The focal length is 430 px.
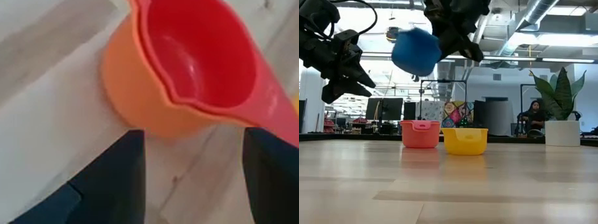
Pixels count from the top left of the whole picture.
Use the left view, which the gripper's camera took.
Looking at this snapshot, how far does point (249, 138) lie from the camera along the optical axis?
0.102 metres

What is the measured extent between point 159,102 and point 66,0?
0.095 m

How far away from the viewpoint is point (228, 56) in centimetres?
25.9

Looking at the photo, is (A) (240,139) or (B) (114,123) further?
(A) (240,139)

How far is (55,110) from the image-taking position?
0.735 feet

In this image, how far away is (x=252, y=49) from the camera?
0.248 meters

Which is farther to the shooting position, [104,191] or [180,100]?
[180,100]

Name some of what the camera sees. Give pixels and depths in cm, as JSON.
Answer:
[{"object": "red cup", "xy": [189, 59], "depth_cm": 27.5}, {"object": "orange cup", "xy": [123, 83], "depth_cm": 22.9}]

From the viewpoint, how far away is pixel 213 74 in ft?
0.877

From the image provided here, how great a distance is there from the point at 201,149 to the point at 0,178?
12.7 cm

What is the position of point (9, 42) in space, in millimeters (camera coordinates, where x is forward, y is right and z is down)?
(224, -74, -37)

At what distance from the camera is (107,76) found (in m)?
0.241

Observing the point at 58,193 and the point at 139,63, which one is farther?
the point at 139,63

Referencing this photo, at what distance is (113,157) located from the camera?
8.7 cm

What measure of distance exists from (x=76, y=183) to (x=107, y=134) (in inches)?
6.37

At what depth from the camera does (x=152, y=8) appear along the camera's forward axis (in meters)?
0.235

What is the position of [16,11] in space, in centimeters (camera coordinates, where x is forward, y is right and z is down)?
(23.4, -7.5, -5.7)
